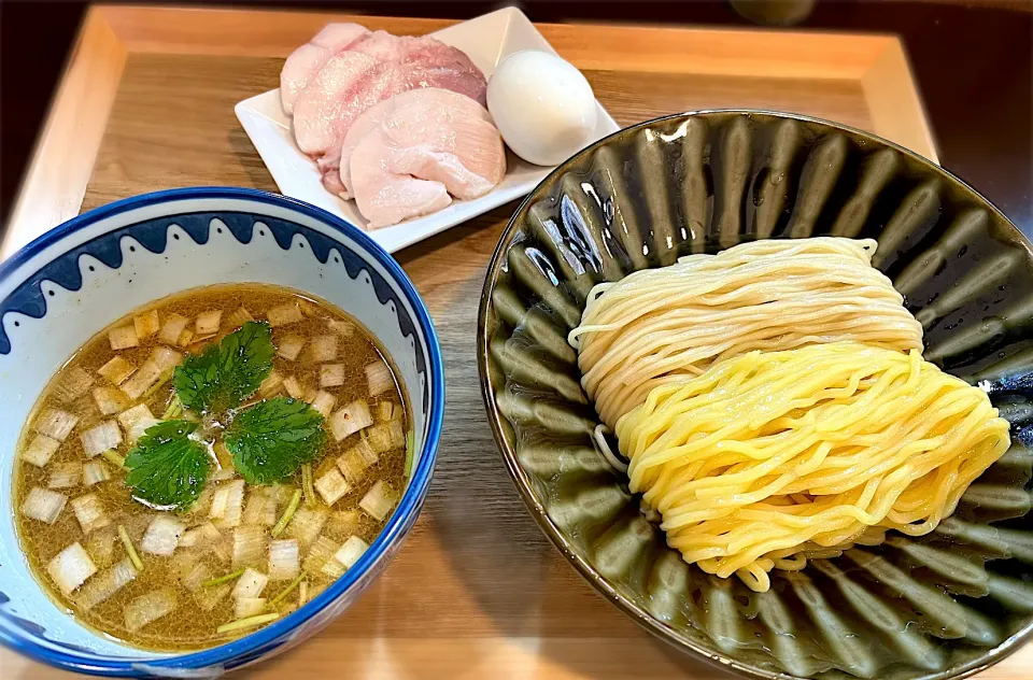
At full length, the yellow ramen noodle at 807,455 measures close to 12.3cm.
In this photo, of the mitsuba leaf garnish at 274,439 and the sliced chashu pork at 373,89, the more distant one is the sliced chashu pork.
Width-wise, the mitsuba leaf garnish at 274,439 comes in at 2.6cm.
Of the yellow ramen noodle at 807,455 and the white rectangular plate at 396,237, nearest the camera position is the yellow ramen noodle.
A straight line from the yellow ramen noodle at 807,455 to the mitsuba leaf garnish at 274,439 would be 17.3cm long.
